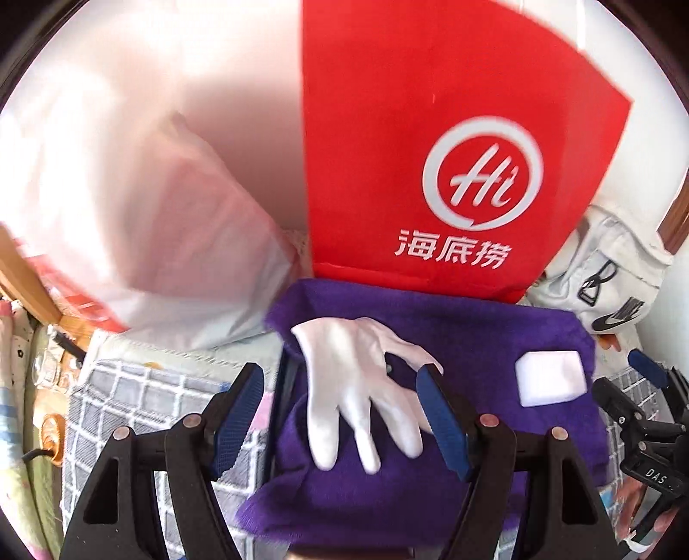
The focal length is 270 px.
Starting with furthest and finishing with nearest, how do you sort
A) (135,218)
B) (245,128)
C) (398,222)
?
(245,128), (398,222), (135,218)

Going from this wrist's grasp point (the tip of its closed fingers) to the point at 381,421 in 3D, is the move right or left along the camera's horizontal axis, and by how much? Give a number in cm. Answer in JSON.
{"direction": "right", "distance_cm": 3.1}

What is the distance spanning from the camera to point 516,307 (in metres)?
0.230

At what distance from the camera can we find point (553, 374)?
0.618 feet

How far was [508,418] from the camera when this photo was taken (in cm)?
19.7

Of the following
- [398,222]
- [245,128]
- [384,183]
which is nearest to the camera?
[384,183]

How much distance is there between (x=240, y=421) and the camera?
83 mm

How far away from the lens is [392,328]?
9.33 inches

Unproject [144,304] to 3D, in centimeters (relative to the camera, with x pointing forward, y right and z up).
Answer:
(12.0, -11.1, -0.3)

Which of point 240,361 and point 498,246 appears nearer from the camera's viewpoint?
point 498,246

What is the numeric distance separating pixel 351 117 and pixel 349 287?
0.142m

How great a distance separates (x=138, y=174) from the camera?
0.083 metres

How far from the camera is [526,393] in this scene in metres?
0.199

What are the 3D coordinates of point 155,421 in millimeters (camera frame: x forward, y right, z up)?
(178, -167, -111)

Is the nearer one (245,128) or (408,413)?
(408,413)

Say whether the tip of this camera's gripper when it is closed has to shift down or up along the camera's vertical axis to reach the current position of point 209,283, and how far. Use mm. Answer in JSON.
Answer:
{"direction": "up", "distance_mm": 45}

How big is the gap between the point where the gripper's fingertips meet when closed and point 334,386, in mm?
47

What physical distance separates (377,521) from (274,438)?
103 millimetres

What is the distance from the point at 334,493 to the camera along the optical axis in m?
0.161

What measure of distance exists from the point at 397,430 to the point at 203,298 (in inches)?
6.51

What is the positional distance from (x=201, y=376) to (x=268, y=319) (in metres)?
0.089

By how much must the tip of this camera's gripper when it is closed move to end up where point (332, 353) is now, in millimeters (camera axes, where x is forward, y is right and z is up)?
(45, -5, -2)

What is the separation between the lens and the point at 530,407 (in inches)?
7.94

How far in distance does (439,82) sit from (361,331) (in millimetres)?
175

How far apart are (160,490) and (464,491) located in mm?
261

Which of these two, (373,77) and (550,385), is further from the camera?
(550,385)

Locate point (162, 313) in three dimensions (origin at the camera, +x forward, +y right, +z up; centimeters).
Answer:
(14.0, -11.3, -0.9)
